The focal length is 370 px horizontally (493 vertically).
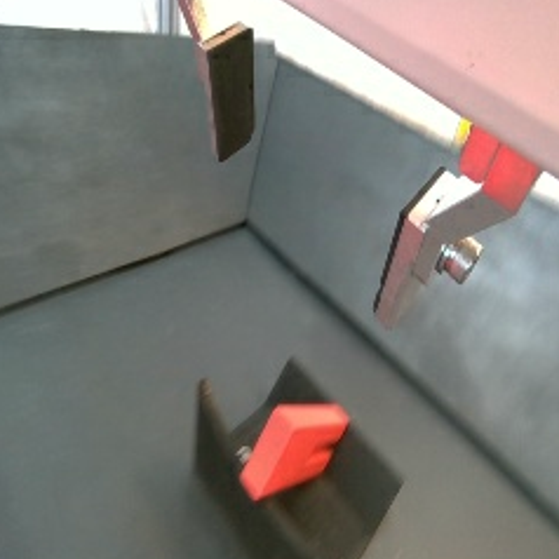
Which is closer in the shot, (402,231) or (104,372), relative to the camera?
(402,231)

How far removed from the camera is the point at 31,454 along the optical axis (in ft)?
0.881

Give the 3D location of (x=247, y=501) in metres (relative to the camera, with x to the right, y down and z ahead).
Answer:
(-0.020, 0.106, 0.230)

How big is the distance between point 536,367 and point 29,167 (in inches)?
20.51

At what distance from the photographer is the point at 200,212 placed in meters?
0.485

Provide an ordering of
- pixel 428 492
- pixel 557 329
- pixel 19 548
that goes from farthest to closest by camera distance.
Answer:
pixel 557 329 > pixel 428 492 > pixel 19 548

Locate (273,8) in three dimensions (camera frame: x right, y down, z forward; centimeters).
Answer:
(-1.1, -38.0, 68.7)

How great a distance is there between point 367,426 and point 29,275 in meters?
0.347

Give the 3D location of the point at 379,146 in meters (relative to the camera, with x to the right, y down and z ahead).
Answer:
(0.131, -0.130, 0.483)

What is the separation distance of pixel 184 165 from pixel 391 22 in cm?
43.3

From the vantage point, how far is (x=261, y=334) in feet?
1.311

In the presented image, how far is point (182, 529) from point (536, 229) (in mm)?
402

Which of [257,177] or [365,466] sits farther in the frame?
[257,177]

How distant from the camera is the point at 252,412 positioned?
332 millimetres

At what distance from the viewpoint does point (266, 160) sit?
1.795 feet

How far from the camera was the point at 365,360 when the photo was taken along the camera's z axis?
404 mm

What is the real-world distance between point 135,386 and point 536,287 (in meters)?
0.397

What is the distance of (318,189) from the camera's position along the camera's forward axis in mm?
499

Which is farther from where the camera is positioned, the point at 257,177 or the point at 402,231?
the point at 257,177

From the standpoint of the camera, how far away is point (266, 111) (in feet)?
1.885

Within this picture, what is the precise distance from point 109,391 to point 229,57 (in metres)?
0.257

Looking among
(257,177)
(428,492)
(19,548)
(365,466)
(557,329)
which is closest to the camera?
(19,548)

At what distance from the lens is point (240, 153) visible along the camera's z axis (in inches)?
21.04
